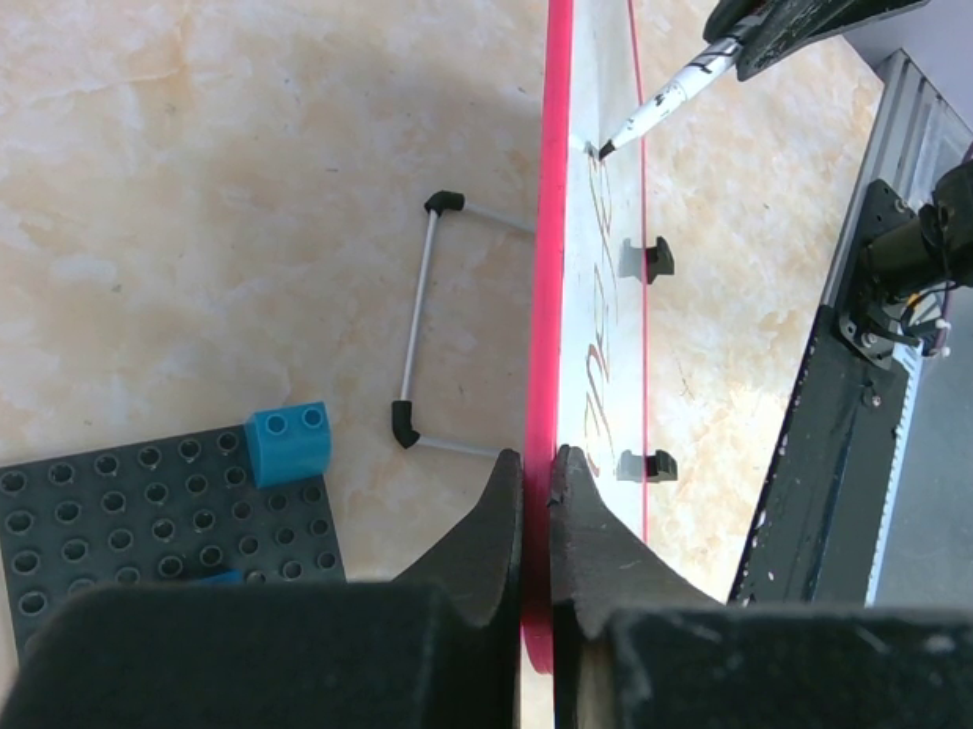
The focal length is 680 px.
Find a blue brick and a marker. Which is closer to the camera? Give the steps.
Blue brick: at (288, 432), depth ≈ 29.8 cm
Marker: at (714, 62), depth ≈ 22.4 cm
Comparison: 22.4 < 29.8
Closer to the camera: marker
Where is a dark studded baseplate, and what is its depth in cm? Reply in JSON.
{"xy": [150, 511], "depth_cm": 29.1}
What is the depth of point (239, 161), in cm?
35.7
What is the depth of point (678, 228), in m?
0.513
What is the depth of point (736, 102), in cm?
58.7
